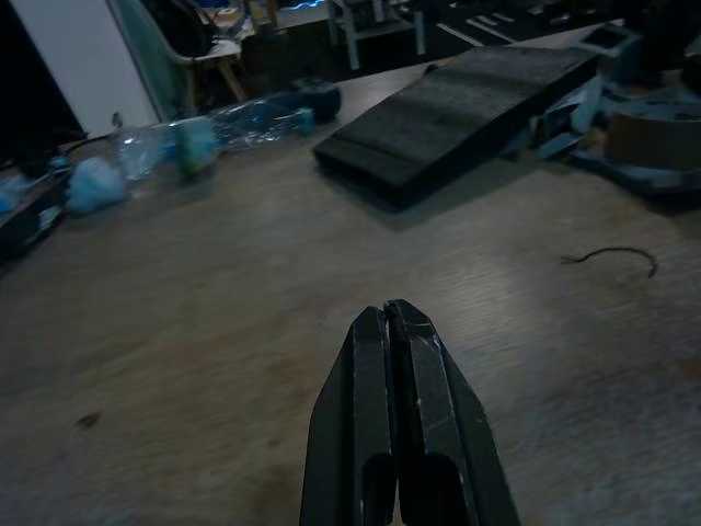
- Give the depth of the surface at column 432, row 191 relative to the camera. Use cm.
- I'd estimate 36.2 cm.
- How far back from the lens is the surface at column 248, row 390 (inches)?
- Somewhere near 9.2 in.
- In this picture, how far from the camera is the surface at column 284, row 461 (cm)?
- Estimated at 19.9 cm.
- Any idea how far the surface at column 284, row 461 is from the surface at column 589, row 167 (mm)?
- roughly 314 mm
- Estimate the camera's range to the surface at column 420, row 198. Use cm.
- Depth: 35.8 cm.
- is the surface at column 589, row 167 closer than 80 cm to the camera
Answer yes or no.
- Yes.
